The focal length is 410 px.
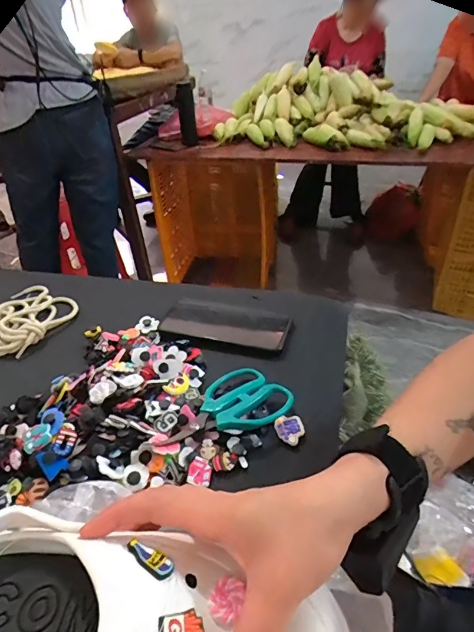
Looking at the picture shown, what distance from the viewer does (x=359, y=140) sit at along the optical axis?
158.9 cm

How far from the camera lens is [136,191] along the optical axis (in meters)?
2.774

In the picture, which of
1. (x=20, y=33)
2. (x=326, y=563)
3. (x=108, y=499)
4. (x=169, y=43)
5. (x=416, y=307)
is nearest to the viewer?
(x=326, y=563)

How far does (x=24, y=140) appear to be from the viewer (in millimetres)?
1314

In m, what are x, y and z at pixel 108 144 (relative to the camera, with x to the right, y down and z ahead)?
(-0.467, -0.621, 1.481)

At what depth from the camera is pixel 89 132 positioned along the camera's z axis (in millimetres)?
1390

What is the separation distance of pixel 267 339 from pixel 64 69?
3.925ft

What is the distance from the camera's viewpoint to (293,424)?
1.301 feet

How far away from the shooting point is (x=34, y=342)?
20.86 inches

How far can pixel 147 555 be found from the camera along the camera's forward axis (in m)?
0.231

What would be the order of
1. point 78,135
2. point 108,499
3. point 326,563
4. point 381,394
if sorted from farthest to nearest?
1. point 78,135
2. point 381,394
3. point 108,499
4. point 326,563

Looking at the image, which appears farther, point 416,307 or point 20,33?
point 416,307

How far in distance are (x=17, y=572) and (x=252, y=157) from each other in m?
1.565

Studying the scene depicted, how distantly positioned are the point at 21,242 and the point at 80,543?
1.550m

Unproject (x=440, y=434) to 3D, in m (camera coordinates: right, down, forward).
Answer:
(0.138, 0.081, 0.277)

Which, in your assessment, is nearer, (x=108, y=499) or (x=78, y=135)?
(x=108, y=499)

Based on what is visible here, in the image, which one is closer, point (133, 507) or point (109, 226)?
point (133, 507)

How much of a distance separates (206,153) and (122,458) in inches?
62.74

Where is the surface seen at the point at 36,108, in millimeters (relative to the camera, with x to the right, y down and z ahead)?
(-607, -627, 1236)

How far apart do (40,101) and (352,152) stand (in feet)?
3.537

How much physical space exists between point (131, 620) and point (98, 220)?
1.519m

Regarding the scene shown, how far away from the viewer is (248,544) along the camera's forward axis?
0.711 feet

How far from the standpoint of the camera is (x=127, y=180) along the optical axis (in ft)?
5.596
